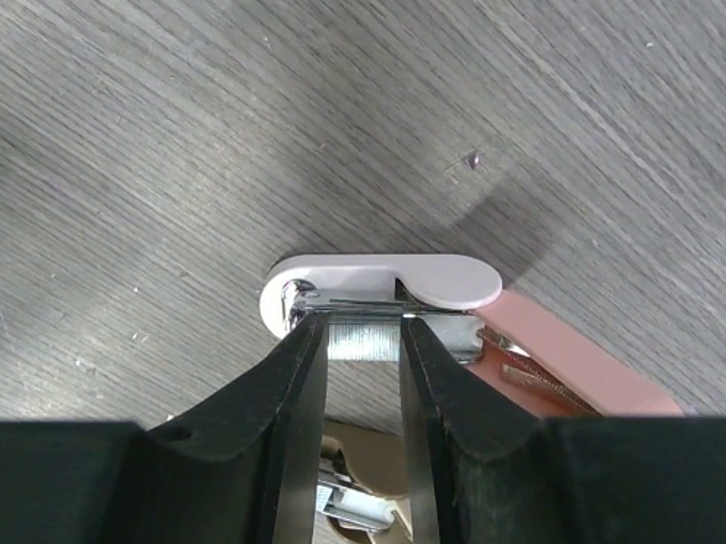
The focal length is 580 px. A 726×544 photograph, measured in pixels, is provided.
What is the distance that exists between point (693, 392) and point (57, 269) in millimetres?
208

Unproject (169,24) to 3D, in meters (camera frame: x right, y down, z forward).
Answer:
(-0.046, -0.058, 0.134)

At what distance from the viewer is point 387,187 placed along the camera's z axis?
0.156 metres

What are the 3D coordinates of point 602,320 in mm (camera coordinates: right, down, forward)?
(75, 15, 179)

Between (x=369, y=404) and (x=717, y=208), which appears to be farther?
(x=369, y=404)

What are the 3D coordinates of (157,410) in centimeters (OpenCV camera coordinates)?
(-6.9, 4.6, 19.4)

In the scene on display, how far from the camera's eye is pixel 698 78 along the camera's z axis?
0.142 metres

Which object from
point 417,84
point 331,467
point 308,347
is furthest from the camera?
point 331,467

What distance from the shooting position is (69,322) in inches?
6.92

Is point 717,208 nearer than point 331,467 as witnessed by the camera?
Yes

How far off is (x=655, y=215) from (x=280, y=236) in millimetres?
106

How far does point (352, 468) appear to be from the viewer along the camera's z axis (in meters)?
0.185

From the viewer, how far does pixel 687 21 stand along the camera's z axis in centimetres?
13.5

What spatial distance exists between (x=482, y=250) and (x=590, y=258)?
0.107 feet

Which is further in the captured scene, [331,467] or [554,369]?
[331,467]

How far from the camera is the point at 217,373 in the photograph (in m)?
0.187

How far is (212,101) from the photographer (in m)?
0.143

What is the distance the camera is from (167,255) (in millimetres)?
165

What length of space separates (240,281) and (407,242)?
0.165 feet

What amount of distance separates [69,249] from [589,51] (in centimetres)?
14.9

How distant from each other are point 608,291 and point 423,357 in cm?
9.1

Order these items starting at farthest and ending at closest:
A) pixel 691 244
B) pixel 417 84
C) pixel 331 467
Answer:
1. pixel 331 467
2. pixel 691 244
3. pixel 417 84

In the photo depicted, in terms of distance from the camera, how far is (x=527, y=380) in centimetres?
15.1
